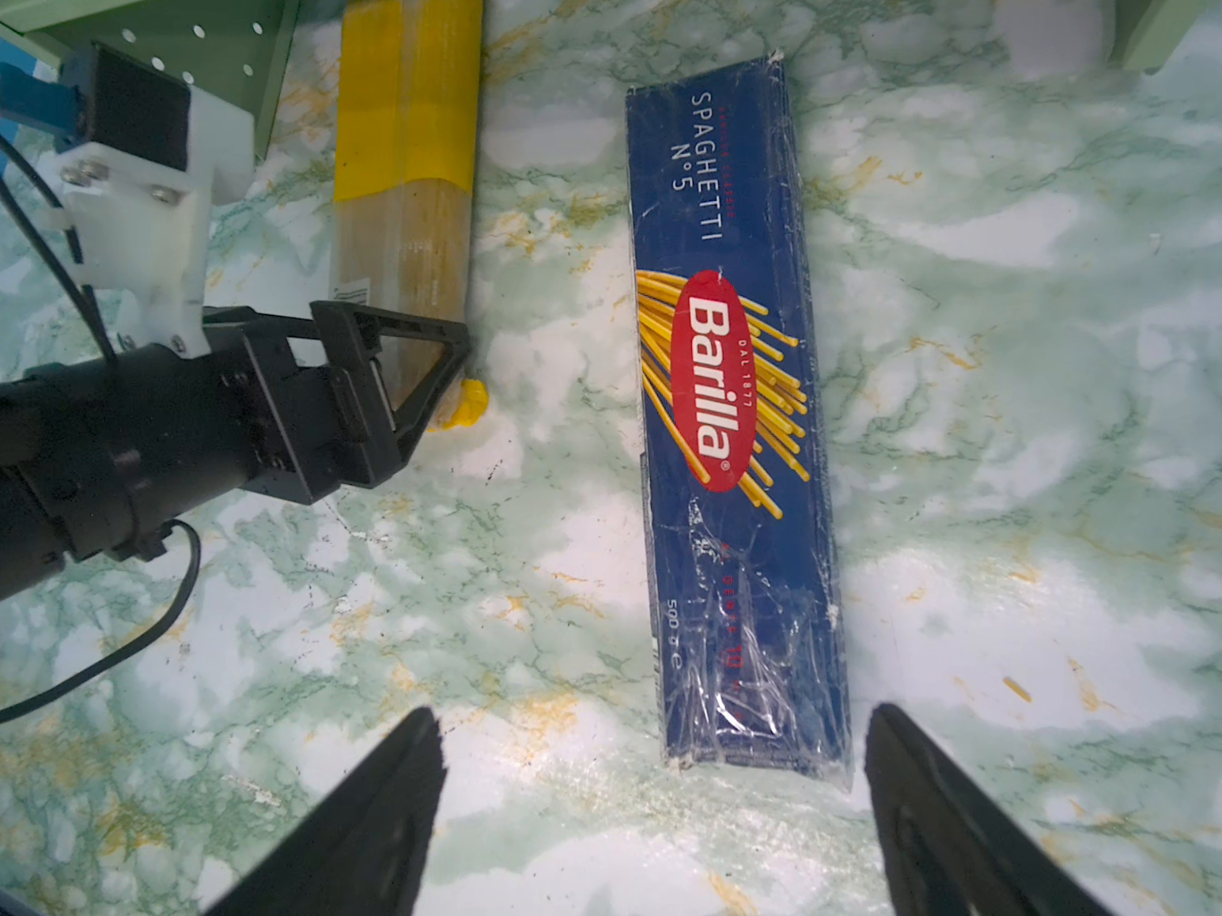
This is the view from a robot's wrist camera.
(1) What does the Barilla box measure across, in cm? Roughly is fine. Format: JSON
Solution: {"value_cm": 7}
(2) What would the Barilla box measure tip to tip, in cm? Roughly is fine. Format: JSON
Solution: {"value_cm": 26}
(3) Range to the Barilla box, in cm? Roughly is fine. Format: JSON
Solution: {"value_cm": 20}
